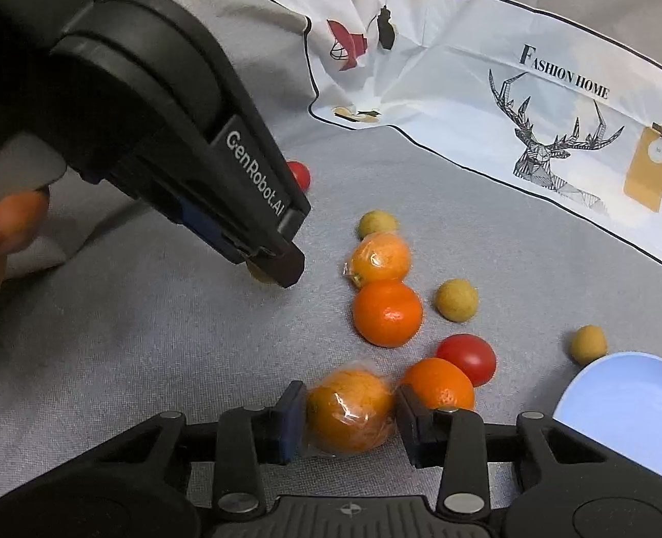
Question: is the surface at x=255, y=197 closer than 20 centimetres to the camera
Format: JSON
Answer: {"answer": true}

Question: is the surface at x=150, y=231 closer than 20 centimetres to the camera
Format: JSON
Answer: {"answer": false}

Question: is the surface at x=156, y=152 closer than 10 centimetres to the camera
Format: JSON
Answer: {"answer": true}

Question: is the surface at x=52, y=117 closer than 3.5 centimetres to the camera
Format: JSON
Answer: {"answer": false}

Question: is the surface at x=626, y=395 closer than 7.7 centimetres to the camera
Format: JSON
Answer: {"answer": false}

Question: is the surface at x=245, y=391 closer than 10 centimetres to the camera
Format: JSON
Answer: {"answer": false}

